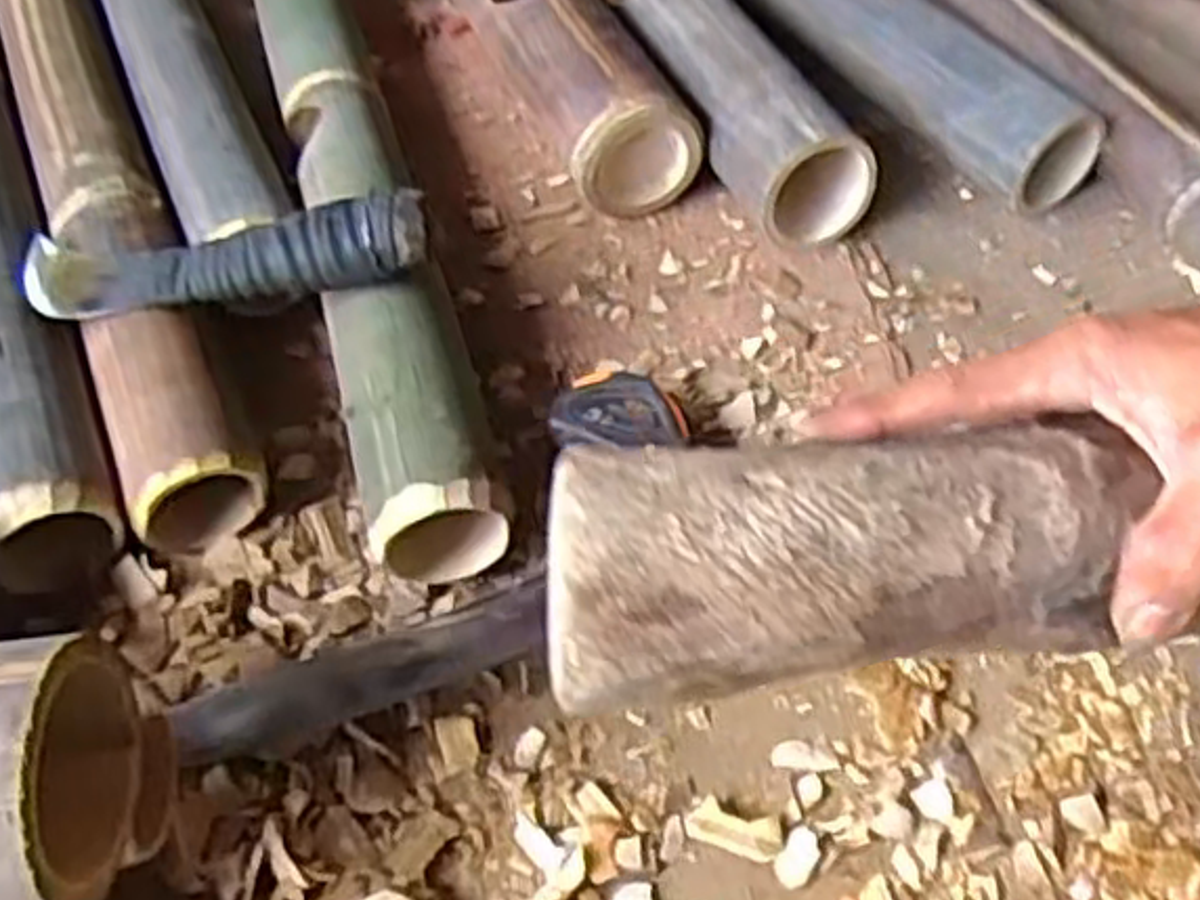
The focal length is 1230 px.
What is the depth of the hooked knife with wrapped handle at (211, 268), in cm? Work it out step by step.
Edges: (22, 284), (428, 233)
True size ≈ 19.8 cm
Apparent size = sqrt((428 - 22)^2 + (284 - 233)^2) = 409 px
Distance from the camera = focal length * true size / apparent size = 1230 * 19.8 / 409 = 59.5 cm
